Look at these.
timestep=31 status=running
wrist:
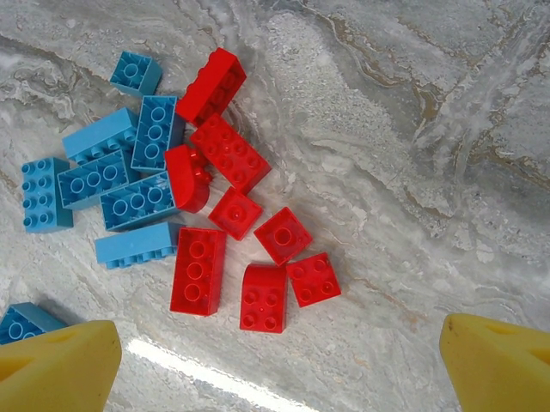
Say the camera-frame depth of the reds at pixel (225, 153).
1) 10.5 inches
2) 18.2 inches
1) 10.5 inches
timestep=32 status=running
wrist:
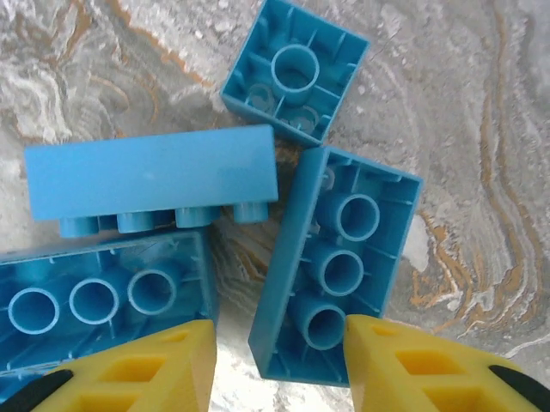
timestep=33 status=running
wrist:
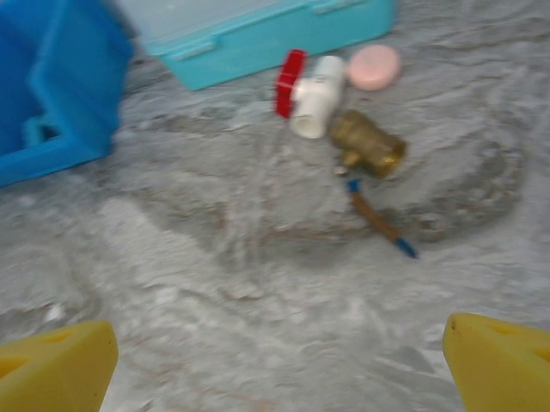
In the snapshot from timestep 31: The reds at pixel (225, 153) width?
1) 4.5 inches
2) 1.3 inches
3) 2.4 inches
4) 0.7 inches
2) 1.3 inches
